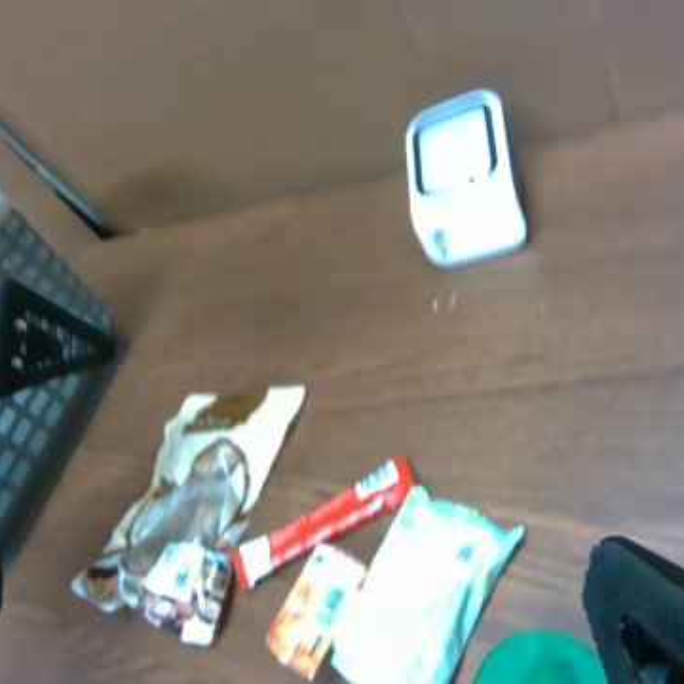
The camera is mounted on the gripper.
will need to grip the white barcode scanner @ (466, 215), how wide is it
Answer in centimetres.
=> 8.8 cm
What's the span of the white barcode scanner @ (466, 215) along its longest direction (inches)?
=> 5.7 in
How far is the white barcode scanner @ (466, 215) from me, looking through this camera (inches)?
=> 20.3 in
